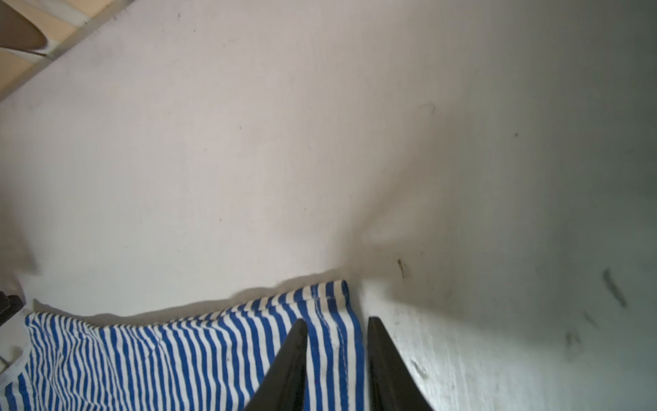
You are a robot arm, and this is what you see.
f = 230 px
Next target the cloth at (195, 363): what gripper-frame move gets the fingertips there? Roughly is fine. 92 mm left, 70 mm down, 29 mm forward
